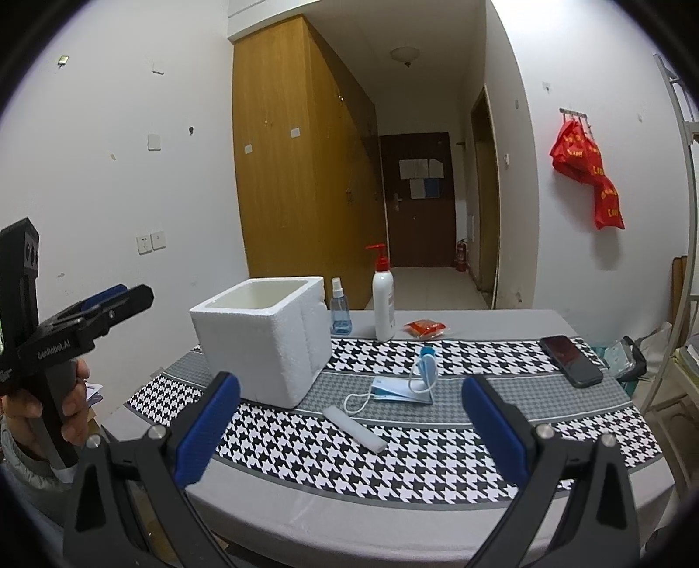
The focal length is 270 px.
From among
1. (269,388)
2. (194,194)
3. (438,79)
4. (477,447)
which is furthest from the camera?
(438,79)

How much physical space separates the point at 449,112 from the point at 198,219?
368.2 cm

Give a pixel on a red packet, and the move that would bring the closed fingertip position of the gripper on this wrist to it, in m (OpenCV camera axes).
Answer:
[425, 328], offset (0.157, 0.029, 0.418)

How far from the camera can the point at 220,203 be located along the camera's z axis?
1.50 metres

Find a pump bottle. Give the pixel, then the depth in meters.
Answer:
[383,302], 0.531 meters

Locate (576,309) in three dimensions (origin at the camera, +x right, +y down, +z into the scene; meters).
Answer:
(1.352, 0.076, 1.173)

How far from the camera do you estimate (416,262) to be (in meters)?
4.03

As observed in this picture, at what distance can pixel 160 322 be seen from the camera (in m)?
1.11

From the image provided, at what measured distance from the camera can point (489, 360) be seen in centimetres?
44.2

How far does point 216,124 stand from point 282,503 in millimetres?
1921

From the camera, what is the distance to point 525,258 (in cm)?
137.5

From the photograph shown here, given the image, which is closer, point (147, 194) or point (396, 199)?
point (147, 194)

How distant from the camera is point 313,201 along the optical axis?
5.031ft

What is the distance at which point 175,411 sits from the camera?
1.218 feet

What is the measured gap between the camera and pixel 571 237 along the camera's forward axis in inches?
41.88

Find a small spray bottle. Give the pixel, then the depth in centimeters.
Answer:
(340, 315), 60.4 centimeters

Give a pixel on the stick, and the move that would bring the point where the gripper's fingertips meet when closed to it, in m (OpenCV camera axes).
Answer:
(354, 428), offset (0.005, 0.138, 0.196)

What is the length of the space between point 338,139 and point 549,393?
2.13 meters

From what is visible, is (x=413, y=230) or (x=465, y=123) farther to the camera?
(x=413, y=230)

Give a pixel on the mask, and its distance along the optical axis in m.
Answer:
(393, 391), 0.385 m

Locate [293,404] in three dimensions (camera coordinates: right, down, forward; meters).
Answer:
(-0.086, 0.163, 0.379)

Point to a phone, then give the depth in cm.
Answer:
(570, 361), 36.1 cm

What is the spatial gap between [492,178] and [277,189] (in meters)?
2.16
